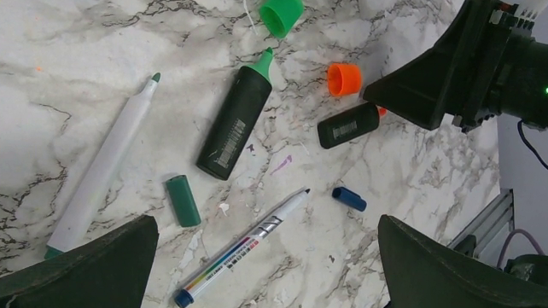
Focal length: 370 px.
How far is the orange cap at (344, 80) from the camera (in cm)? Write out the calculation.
True span ~ 2.7 cm
Opposite edges: (344, 63), (344, 95)
Apparent span = 95 - 63 = 32 px
Depth = focal length * true span / apparent span = 370 * 2.7 / 32 = 31.2 cm
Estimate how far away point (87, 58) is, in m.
0.186
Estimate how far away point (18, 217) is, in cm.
16.8
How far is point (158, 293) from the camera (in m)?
0.219
